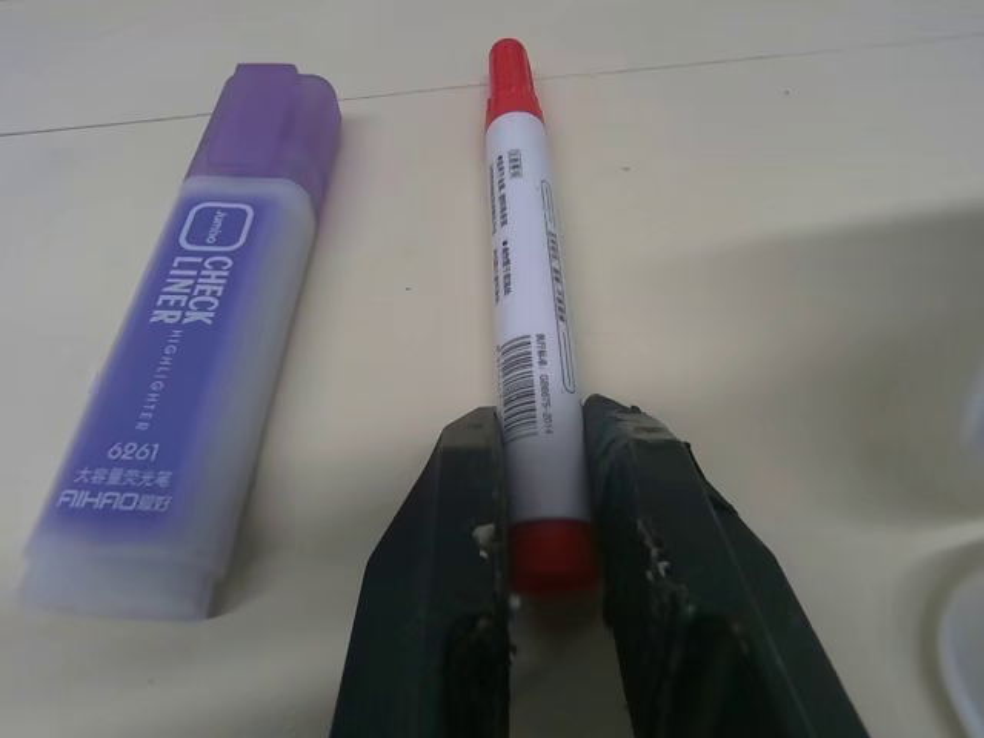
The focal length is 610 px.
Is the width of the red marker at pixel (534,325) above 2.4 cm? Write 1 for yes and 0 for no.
0
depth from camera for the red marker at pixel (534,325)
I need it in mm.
103 mm.
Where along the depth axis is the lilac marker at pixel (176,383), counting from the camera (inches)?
3.6 in.
